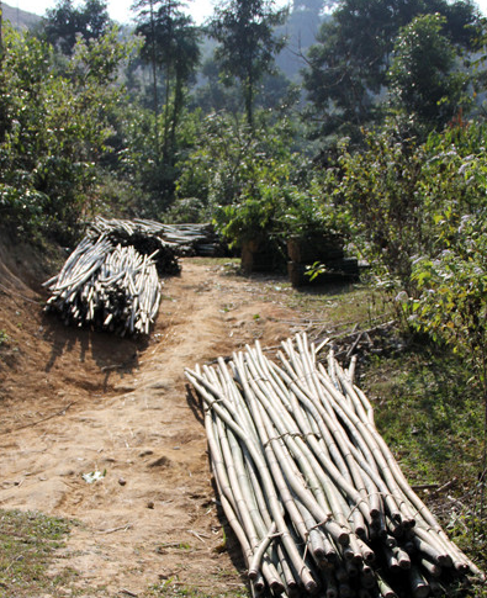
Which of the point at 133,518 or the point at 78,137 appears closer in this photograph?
the point at 133,518

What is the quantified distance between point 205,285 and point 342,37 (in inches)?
976

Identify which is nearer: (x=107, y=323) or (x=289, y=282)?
(x=107, y=323)

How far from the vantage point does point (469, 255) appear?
3520 millimetres

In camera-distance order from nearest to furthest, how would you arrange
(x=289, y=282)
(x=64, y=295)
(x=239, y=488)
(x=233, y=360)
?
(x=239, y=488) < (x=233, y=360) < (x=64, y=295) < (x=289, y=282)

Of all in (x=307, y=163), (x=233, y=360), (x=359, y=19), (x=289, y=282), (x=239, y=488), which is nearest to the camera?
(x=239, y=488)

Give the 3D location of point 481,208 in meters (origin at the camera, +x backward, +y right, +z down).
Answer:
(-4.12, 1.52, -0.57)

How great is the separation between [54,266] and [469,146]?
5106 mm

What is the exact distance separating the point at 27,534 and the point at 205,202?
13.9 m

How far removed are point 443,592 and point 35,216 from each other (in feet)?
22.1

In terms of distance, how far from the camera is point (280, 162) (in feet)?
48.3

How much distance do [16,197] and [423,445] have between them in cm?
567

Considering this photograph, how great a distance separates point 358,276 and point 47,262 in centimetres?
421

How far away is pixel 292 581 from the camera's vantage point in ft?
9.20

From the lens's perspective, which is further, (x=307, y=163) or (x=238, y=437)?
(x=307, y=163)

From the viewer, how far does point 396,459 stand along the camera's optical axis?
4.32m

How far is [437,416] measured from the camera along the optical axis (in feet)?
15.4

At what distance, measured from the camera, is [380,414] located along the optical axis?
4.90 metres

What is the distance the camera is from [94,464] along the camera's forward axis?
15.0 feet

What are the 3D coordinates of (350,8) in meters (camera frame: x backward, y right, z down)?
(-30.63, 5.00, -13.52)

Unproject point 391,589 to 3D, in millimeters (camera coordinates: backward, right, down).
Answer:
(-2856, 666, 1311)

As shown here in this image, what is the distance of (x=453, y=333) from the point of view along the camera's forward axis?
12.5 ft

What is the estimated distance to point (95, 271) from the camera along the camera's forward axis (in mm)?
7825
